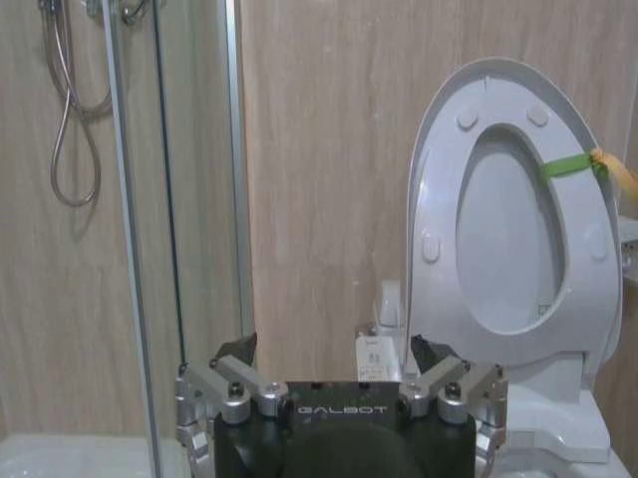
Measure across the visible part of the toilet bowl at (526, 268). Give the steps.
Actual size ~ 38.3 cm
Edges: (407, 272), (620, 265)
Apparent size = sqrt((620 - 407)**2 + (272 - 265)**2) = 213 px
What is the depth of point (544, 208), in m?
0.633
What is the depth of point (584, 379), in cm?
62.7
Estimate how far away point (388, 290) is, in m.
0.846
